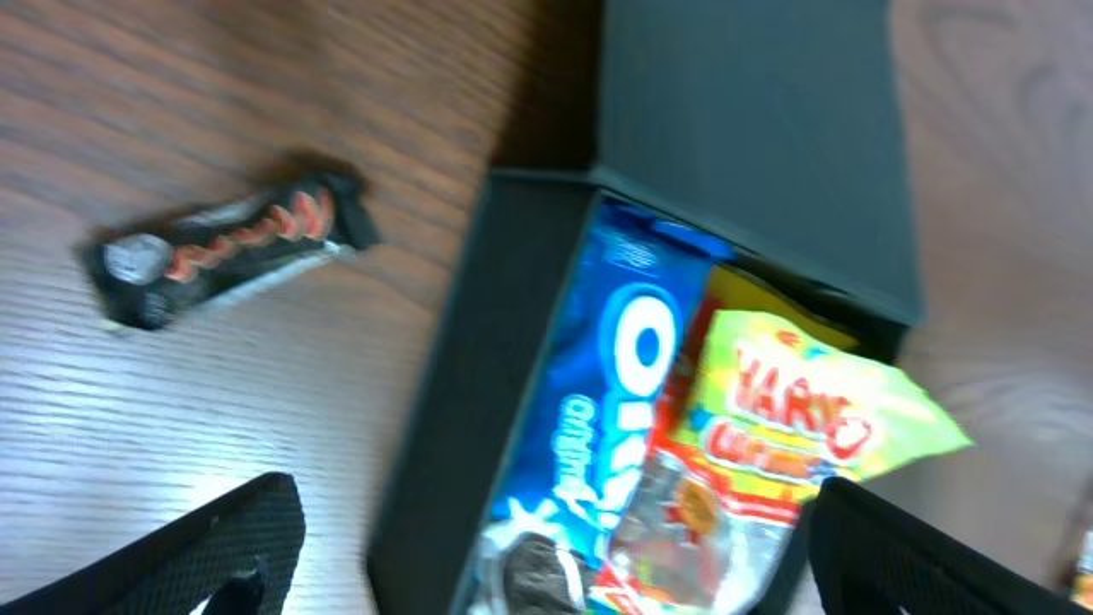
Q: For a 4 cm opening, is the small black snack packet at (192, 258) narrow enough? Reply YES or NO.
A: YES
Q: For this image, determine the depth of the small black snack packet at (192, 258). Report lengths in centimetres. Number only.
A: 17.2
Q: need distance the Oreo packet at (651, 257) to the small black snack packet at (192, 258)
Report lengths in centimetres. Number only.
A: 14.4
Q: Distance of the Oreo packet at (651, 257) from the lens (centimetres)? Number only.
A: 17.6
